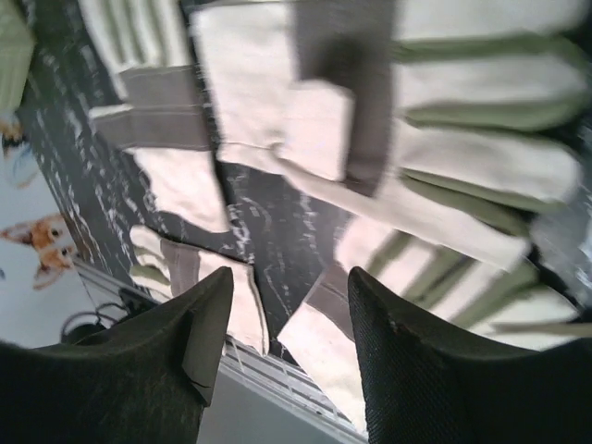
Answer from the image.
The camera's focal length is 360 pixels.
### How far do you reckon the surface at (0, 240) is from the surface at (350, 70)?
79.3 cm

### Which of these is closer to the viewer: the surface at (0, 240) or the surface at (176, 262)?
the surface at (176, 262)

### Distance of the surface at (350, 70) from the lens?
22.4 cm

